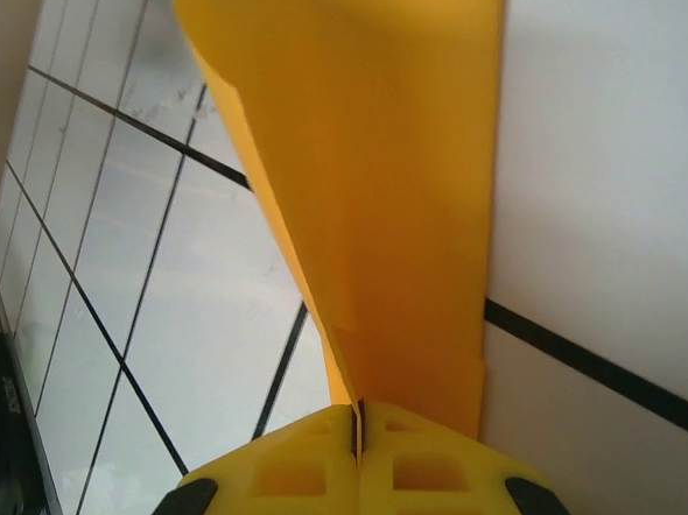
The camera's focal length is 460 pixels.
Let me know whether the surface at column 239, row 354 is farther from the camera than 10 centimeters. Yes
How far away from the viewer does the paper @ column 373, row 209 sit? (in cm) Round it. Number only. 10
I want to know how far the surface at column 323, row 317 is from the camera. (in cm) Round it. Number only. 10
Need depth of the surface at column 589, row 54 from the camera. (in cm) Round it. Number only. 8
